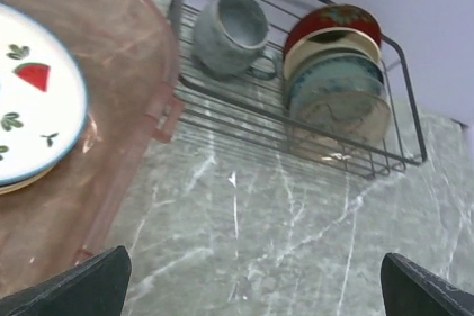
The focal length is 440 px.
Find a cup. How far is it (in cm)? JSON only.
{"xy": [231, 29], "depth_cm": 58.4}
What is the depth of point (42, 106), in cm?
44.5
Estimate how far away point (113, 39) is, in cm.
58.4
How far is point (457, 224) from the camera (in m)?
0.852
